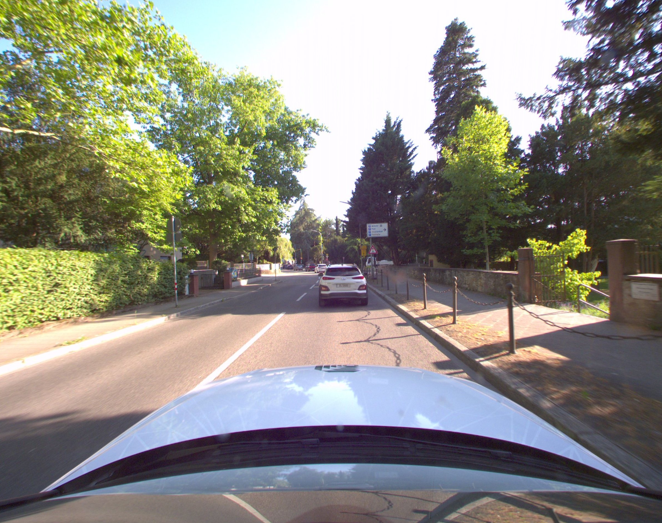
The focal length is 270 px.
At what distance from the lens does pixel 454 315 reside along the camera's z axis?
22.5ft

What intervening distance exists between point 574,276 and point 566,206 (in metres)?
10.3

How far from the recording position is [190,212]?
20268mm

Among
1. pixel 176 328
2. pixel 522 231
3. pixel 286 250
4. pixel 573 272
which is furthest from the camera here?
pixel 286 250

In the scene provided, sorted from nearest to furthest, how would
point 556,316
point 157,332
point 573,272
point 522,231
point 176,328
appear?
1. point 556,316
2. point 157,332
3. point 176,328
4. point 573,272
5. point 522,231

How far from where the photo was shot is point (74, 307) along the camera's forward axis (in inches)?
303

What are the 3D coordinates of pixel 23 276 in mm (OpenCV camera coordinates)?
(-7277, 362, 6399)

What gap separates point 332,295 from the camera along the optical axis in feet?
30.6

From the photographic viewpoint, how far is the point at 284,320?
750 cm

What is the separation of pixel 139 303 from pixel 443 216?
18955 millimetres

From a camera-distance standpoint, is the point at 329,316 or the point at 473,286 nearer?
the point at 329,316

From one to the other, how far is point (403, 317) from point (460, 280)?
6.41 m

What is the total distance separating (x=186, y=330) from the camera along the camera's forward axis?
687 centimetres

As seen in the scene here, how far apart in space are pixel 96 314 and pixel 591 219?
2768cm

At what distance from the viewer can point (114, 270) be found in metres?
9.06

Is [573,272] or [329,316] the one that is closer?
[329,316]

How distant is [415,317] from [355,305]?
303 centimetres

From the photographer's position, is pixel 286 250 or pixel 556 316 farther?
pixel 286 250

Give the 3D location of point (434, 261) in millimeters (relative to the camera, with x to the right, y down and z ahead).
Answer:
(10992, -13, 28391)

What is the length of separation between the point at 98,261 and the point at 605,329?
1307cm

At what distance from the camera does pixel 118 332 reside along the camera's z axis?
22.2 feet

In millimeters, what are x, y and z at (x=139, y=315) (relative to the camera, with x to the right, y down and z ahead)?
(-6334, 1757, 8916)

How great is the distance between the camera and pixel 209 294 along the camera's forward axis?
16052 mm
